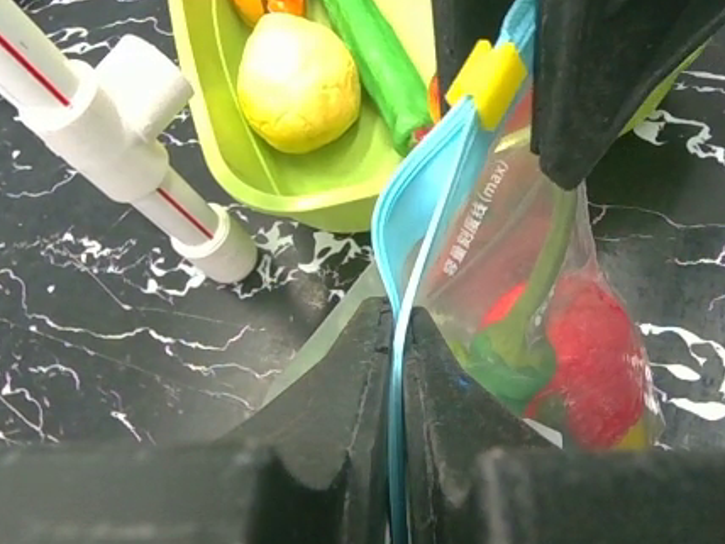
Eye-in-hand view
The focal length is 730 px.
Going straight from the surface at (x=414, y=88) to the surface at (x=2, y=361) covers 31 cm.
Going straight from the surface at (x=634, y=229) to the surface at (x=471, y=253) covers 27 cm.
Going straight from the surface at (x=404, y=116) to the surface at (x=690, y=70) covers 17 cm.
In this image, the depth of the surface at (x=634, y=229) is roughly 38 cm.
